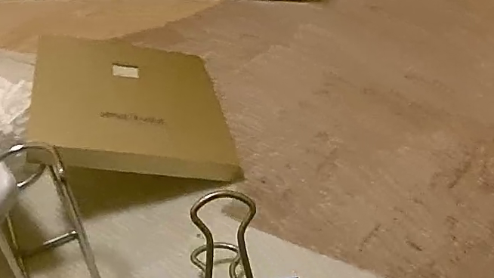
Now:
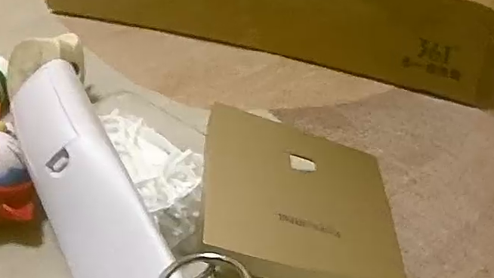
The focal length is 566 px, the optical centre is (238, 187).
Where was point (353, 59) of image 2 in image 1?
out of view
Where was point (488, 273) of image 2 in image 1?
[322, 135]
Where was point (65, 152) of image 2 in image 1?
out of view
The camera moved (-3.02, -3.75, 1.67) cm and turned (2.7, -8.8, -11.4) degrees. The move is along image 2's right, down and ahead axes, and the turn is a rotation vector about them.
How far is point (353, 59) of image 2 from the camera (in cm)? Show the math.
Same point in image 1: out of view, so can't triangulate
Estimated depth ≈ 33.9 cm
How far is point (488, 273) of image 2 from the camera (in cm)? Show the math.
Same point in image 1: (322, 135)
Lens distortion: too large to triangulate
Estimated depth ≈ 22.8 cm
